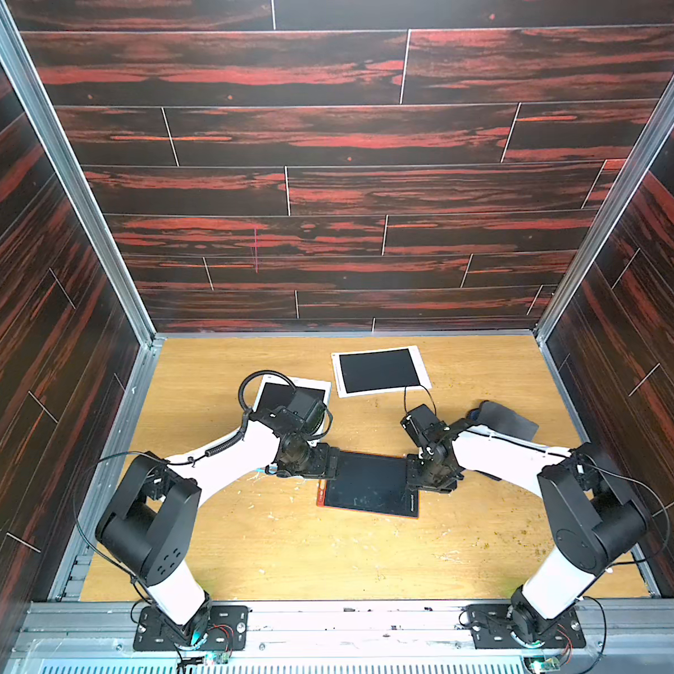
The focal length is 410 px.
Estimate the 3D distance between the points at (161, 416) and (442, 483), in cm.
69.4
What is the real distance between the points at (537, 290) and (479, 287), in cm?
16.8
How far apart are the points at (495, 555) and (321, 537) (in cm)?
35.7
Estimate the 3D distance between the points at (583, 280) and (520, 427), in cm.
44.8
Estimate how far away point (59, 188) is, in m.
0.88
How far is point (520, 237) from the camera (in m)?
1.01
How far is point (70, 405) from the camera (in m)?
0.90
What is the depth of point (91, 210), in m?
0.93
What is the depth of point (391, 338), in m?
1.23
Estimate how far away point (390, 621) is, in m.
0.76
